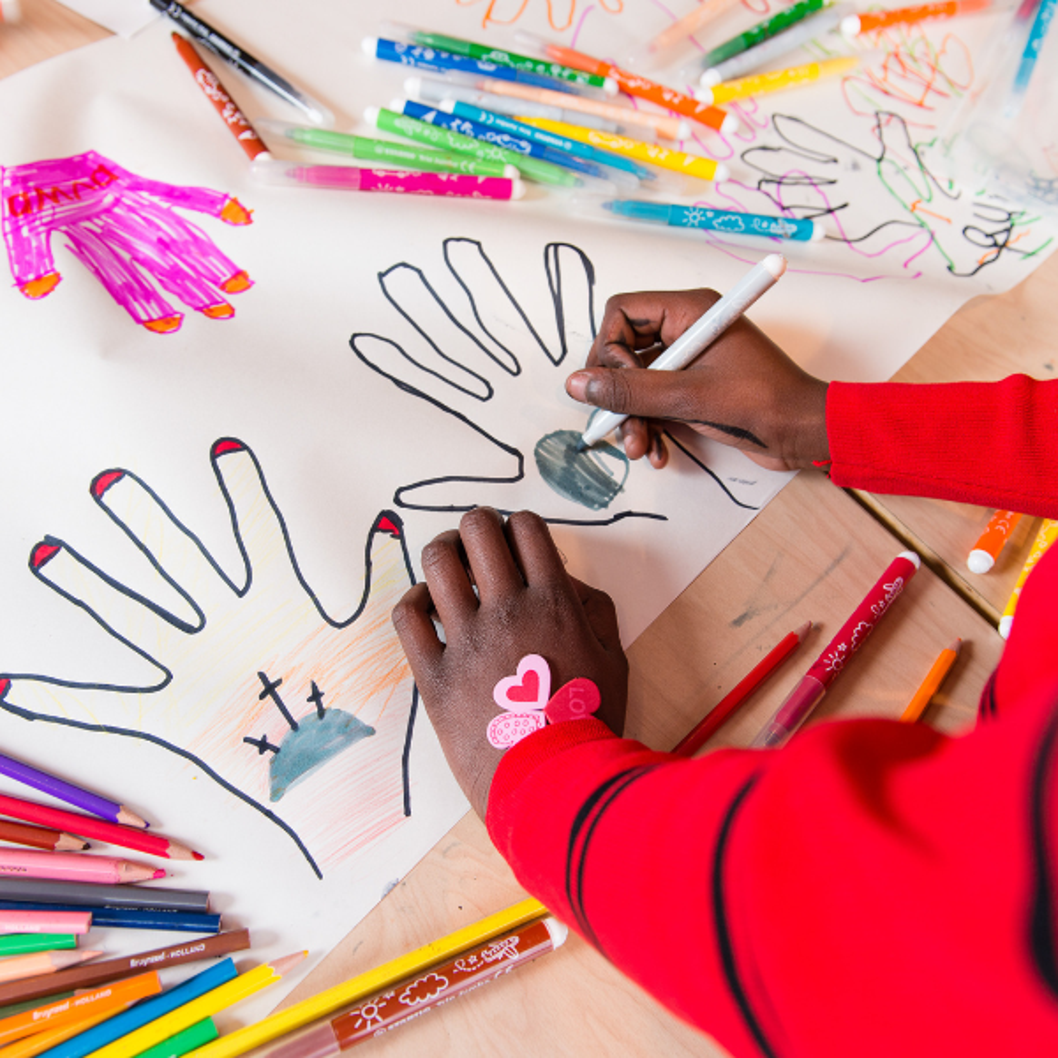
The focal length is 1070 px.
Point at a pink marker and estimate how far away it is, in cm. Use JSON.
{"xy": [388, 180], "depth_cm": 54.4}
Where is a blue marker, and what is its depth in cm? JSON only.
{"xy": [498, 138], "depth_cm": 56.3}
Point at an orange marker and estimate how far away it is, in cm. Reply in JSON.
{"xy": [635, 85], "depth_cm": 59.7}
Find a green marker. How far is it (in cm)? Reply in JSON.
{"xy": [387, 150], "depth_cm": 55.4}
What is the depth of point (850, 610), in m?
0.494
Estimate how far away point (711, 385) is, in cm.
50.3
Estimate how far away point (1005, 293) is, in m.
0.586
